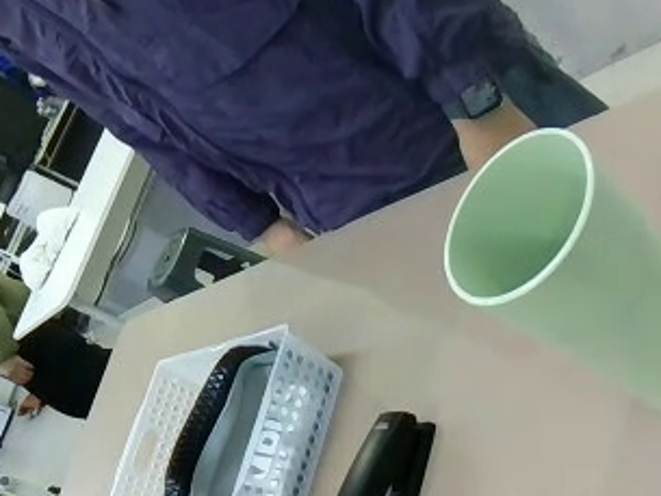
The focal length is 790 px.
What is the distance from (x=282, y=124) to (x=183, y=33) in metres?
0.134

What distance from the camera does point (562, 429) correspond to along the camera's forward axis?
463 millimetres

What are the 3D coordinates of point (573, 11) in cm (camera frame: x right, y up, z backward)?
(75.0, 72.2, -225.0)

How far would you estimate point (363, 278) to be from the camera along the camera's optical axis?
74.8cm

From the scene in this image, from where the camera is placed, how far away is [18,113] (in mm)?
6260

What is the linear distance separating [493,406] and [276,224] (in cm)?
50.6

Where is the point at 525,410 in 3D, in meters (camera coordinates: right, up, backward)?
(0.130, -0.103, -0.497)

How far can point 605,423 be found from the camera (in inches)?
17.24

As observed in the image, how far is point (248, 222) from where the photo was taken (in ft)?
3.145

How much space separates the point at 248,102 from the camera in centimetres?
75.0

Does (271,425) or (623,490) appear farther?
(271,425)

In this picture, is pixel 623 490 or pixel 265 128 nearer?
pixel 623 490

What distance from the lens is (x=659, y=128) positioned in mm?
514

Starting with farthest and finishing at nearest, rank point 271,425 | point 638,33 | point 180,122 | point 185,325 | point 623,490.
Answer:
point 638,33, point 185,325, point 180,122, point 271,425, point 623,490

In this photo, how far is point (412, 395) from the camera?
0.599 meters

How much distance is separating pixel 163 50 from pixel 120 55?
0.155ft

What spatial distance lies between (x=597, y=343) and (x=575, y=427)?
12.7 centimetres

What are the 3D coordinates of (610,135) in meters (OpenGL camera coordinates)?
(0.207, 0.086, -0.554)

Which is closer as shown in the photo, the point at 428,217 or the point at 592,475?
the point at 592,475

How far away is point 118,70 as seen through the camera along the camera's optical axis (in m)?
0.769

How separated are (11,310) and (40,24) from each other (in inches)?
68.02

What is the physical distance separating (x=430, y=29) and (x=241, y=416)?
0.370m

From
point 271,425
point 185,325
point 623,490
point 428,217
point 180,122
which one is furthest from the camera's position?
point 185,325
